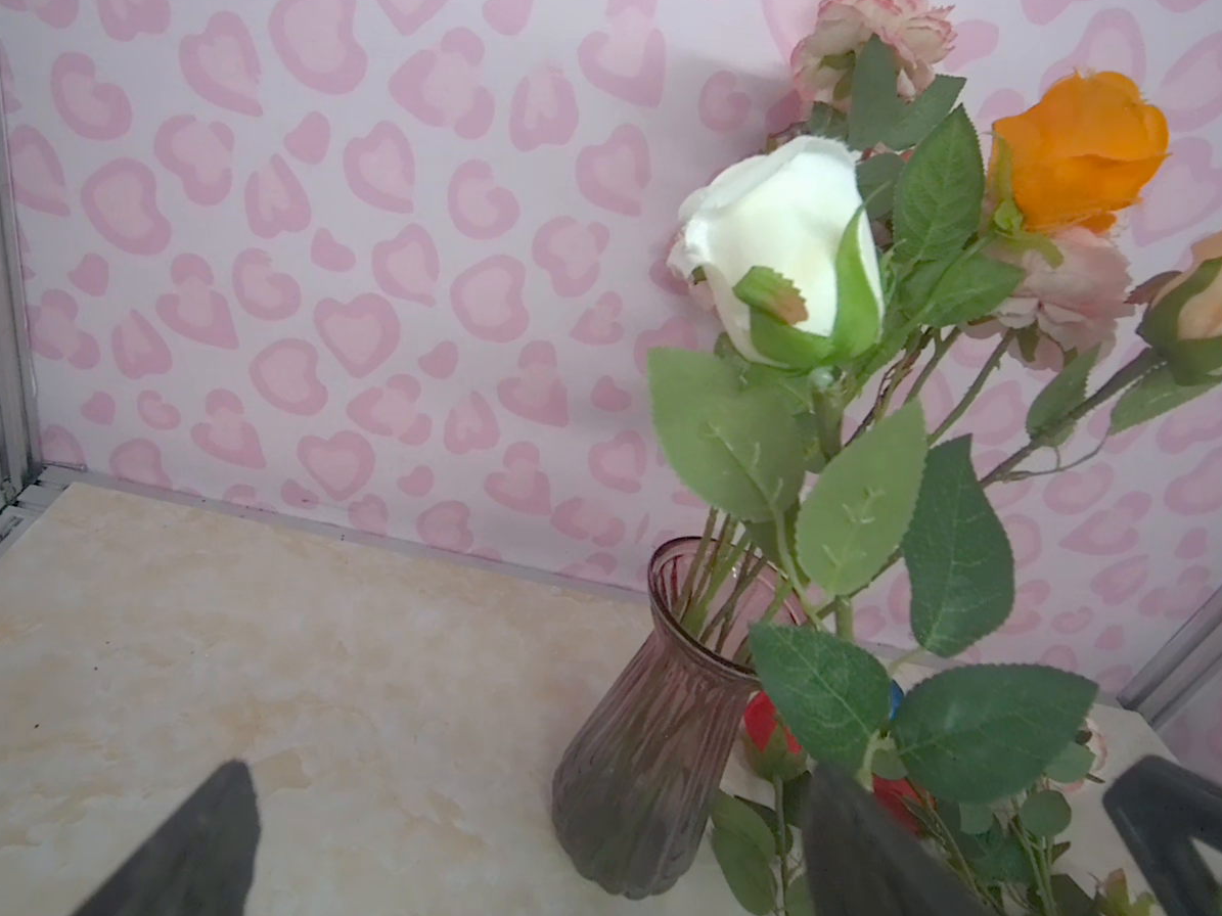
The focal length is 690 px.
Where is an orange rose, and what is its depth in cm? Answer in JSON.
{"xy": [1077, 156], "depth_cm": 28.4}
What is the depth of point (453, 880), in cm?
43.5
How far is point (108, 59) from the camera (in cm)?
50.5
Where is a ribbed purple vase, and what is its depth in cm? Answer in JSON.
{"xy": [647, 752], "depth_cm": 40.7}
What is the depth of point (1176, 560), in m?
0.686
